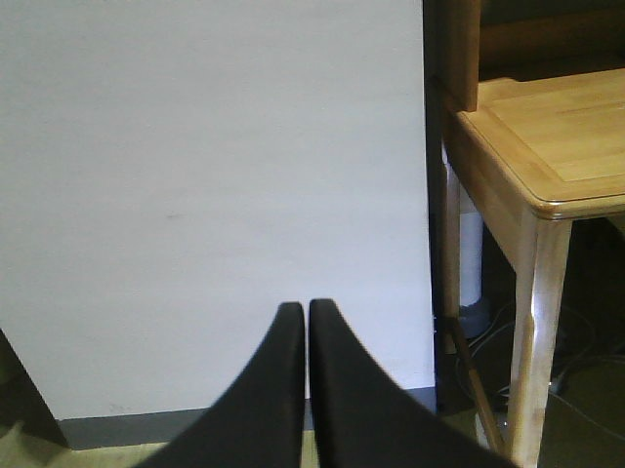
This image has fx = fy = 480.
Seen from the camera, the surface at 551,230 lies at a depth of 53.9 centimetres.
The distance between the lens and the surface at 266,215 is 85.1 centimetres.
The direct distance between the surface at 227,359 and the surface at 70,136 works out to 54.3 centimetres.
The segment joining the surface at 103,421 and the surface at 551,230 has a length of 102.4 centimetres.
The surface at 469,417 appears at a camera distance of 112.0 centimetres.
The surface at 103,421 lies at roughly 110.4 centimetres from the camera.
